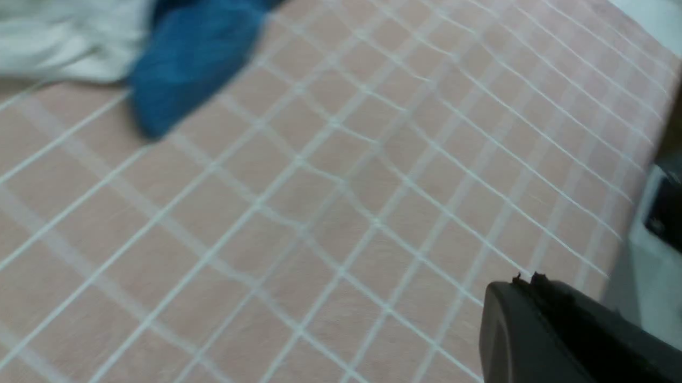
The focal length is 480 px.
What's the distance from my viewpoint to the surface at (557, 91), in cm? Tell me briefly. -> The z-distance from the camera to the surface at (557, 91) is 50.7 cm.
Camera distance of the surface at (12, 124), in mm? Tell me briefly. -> The estimated depth of the surface at (12, 124) from the camera is 310 mm.
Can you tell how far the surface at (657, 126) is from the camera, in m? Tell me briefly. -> The z-distance from the camera to the surface at (657, 126) is 0.530 m.
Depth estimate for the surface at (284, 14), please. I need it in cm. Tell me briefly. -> Measured from the camera, the surface at (284, 14) is 43.7 cm away.
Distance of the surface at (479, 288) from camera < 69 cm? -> yes
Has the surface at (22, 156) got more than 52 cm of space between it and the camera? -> no
